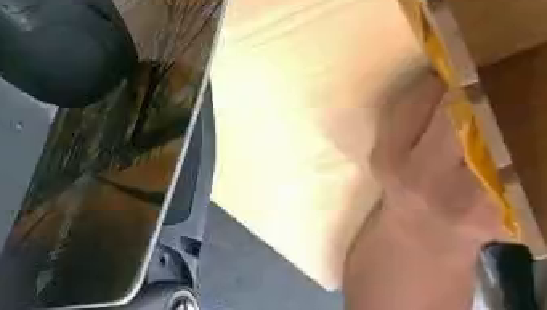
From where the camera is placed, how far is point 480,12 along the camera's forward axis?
202mm

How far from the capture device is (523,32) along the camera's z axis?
208mm

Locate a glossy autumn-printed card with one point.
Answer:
[129,95]

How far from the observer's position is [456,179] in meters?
0.379

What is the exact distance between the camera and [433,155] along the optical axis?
38.7cm

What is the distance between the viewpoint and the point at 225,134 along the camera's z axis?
14.24 inches
